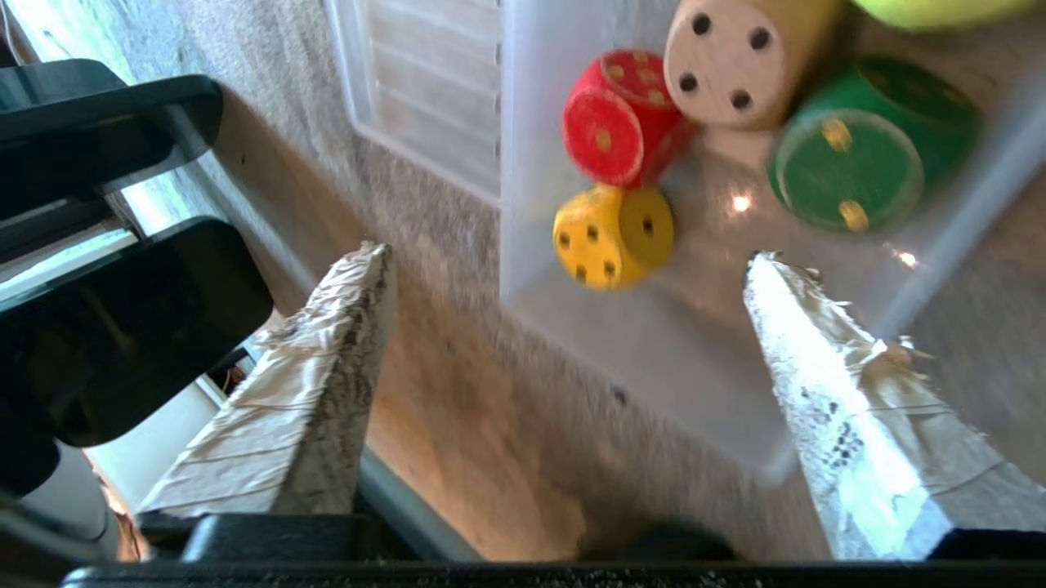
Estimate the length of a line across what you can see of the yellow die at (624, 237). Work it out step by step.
Real size ≈ 7.0 cm
Edges: (553, 237), (673, 237)
Size in pixels = 673 - 553 = 120 px
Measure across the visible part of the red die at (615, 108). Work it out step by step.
Real size ≈ 6.7 cm
Edges: (593, 63), (652, 184)
Size in pixels = √((652 - 593)² + (184 - 63)²) = 135 px
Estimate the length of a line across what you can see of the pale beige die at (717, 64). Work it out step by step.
Real size ≈ 5.7 cm
Edges: (664, 64), (813, 64)
Size in pixels = 813 - 664 = 149 px
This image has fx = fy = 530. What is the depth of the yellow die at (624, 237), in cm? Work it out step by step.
Depth = focal length · real size / size in pixels = 530 · 7.0 / 120 = 30.9 cm
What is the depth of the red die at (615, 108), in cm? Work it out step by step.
Depth = focal length · real size / size in pixels = 530 · 6.7 / 135 = 26.3 cm
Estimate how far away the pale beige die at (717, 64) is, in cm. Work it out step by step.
Depth = focal length · real size / size in pixels = 530 · 5.7 / 149 = 20.3 cm
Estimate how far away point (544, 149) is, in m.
0.364
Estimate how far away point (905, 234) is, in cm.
23.8
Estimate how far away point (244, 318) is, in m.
1.011
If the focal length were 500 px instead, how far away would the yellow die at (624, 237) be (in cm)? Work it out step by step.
Depth = focal length · real size / size in pixels = 500 · 7.0 / 120 = 29.2 cm
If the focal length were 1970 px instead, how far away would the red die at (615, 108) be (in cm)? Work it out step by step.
Depth = focal length · real size / size in pixels = 1970 · 6.7 / 135 = 97.8 cm
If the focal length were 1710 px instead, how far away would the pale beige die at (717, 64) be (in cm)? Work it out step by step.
Depth = focal length · real size / size in pixels = 1710 · 5.7 / 149 = 65.4 cm
